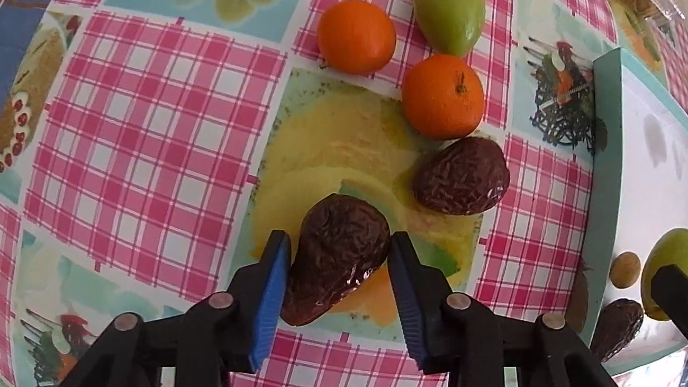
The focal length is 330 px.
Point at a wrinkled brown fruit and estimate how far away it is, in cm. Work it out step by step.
Pixel: (343, 243)
Edges: (296, 254), (370, 273)
Apparent size = sqrt((370 - 296)**2 + (273 - 254)**2) = 76 px
True size ~ 2.7 cm
Distance = focal length * true size / apparent size = 330 * 2.7 / 76 = 11.7 cm
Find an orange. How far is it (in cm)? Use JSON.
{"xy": [357, 35], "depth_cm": 12.8}
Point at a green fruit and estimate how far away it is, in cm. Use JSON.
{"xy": [449, 4], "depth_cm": 13.6}
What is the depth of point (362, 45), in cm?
12.9
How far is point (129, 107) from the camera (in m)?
0.134
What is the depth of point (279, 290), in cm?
9.7
